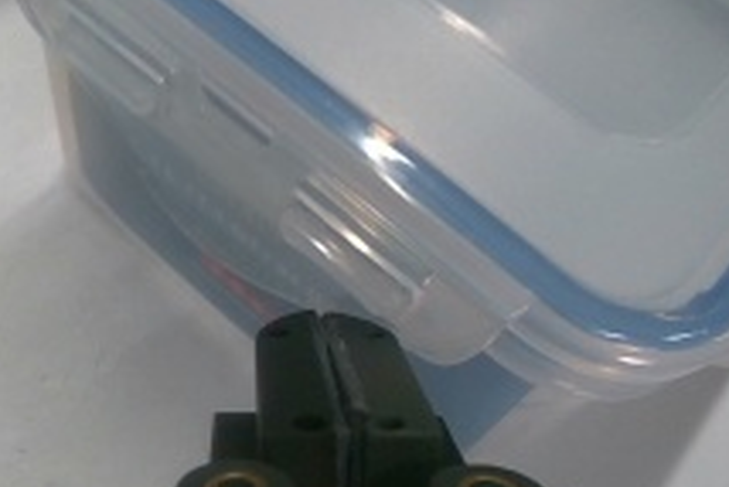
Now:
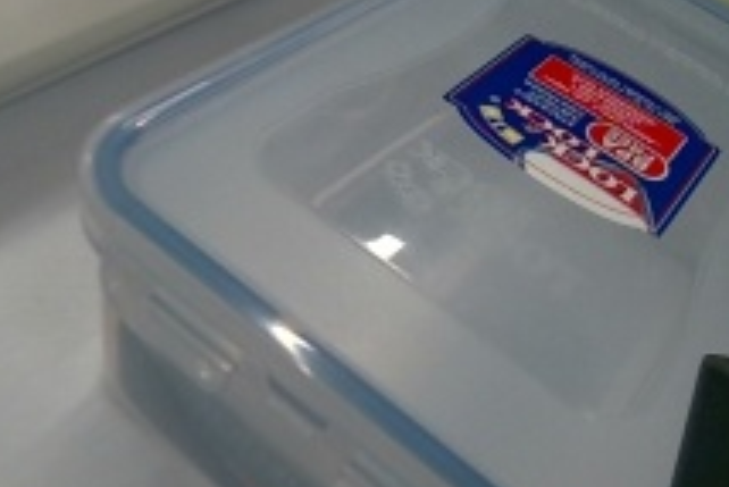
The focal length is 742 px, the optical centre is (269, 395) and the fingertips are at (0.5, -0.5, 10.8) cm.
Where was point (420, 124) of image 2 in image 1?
out of view
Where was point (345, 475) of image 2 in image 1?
[295, 202]
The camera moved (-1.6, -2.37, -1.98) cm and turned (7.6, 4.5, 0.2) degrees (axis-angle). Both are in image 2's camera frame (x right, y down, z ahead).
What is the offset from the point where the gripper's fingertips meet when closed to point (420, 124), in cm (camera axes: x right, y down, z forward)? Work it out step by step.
In image 1: out of view, so can't triangulate
Estimated depth ≈ 14.9 cm
Right of the camera = (x − centre x) × depth ÷ focal length = (420 − 269) × 14.9 ÷ 742 = 3.0 cm
Down from the camera = (y − centre y) × depth ÷ focal length = (124 − 395) × 14.9 ÷ 742 = -5.4 cm
From the fingertips = (right, down, depth) − fingertips = (3.0, -5.4, 14.9) − (0.5, -0.5, 10.8) = (2.5, -4.9, 4.1) cm
Would the fingertips close on that exact spot? no
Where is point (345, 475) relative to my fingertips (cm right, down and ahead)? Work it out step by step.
In image 1: (295, 202)
Lens distortion: small
With the camera's turn undone = (295, 202) rotated by (-7.6, -4.5, -0.2) degrees = (236, 304)
Parallax in y = 304 − 475 = -171 px
Pixels from centre = 304 − 395 = -91 px
Depth = (focal length × move down − pixels from centre × move ahead) ÷ parallax = (742 × (-2.37) − (-91) × (-1.98)) ÷ (-171) = (-1758.54 − 180.18) ÷ (-171) = -1938.72 ÷ (-171) = 11.3 cm
Right of the camera = (x − centre x) × depth ÷ focal length = (345 − 269) × 11.3 ÷ 742 = 1.2 cm
Down from the camera = (y − centre y) × depth ÷ focal length = (475 − 395) × 11.3 ÷ 742 = 1.2 cm
From the fingertips = (right, down, depth) − fingertips = (1.2, 1.2, 11.3) − (0.5, -0.5, 10.8) = (0.7, 1.7, 0.5) cm
Would the fingertips close on that exact spot? maybe
